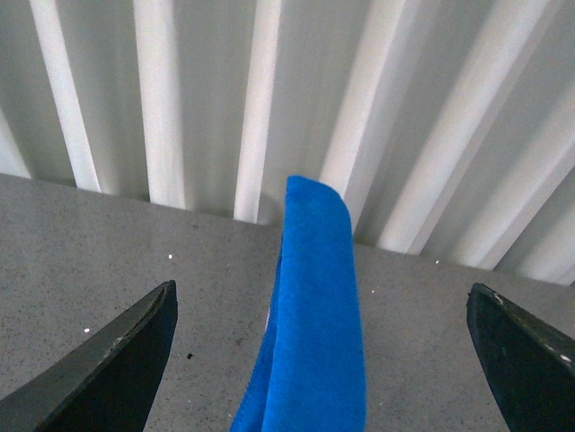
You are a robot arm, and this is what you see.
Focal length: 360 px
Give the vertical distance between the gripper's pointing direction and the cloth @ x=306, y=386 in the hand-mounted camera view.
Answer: 18.5 cm down
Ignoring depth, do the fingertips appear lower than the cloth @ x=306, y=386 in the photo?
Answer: no
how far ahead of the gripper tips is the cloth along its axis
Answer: 10.2 cm
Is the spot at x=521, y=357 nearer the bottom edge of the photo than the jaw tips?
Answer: yes
